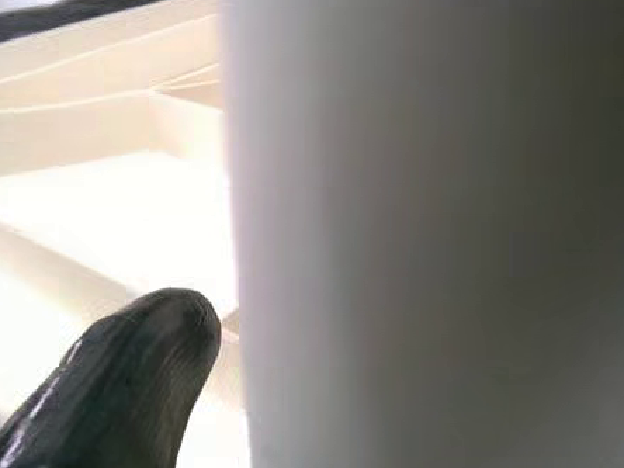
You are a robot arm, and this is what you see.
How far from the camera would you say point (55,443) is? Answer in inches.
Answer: Roughly 2.2 inches.
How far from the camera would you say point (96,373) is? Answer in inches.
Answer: Roughly 2.5 inches.
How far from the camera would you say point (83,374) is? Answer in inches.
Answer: Roughly 2.5 inches.
